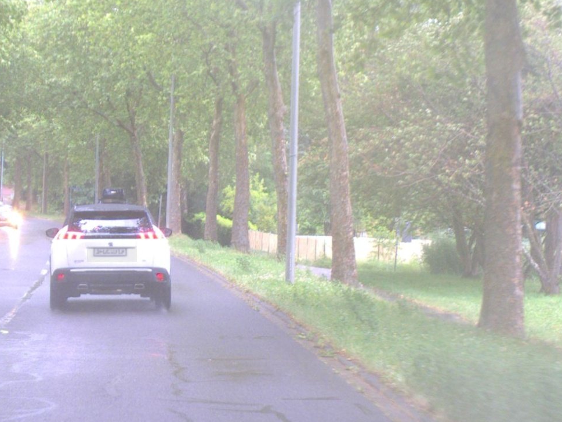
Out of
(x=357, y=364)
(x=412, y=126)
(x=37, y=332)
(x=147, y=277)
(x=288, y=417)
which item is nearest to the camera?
(x=288, y=417)

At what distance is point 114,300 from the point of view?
28095 millimetres

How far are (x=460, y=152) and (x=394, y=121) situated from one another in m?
9.74

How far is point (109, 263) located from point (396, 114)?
38.0 meters

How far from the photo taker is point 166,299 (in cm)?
2804

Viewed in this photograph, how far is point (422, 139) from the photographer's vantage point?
6276cm

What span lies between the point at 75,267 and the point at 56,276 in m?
0.32

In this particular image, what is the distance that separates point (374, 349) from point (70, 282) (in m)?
7.94

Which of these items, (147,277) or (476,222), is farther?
(476,222)

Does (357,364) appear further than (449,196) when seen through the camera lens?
No

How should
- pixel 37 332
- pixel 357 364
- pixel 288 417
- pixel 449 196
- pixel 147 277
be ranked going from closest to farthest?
pixel 288 417 → pixel 357 364 → pixel 37 332 → pixel 147 277 → pixel 449 196

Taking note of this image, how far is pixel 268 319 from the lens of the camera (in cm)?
2848

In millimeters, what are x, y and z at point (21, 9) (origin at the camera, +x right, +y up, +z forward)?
(-7809, 6016, 59466)

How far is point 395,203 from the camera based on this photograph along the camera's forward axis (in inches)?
2684

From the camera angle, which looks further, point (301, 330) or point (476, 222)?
point (476, 222)

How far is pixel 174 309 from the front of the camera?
2777 centimetres

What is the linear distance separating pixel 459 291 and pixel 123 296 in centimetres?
4385

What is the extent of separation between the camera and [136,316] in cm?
2784

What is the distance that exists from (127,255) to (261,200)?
123 ft

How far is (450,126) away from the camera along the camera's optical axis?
62.8 meters

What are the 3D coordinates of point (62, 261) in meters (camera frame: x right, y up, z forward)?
(-3.08, -0.71, 28.00)

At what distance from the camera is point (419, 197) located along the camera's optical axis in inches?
2893

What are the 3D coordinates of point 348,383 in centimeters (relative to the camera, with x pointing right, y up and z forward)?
(61, -156, 1811)
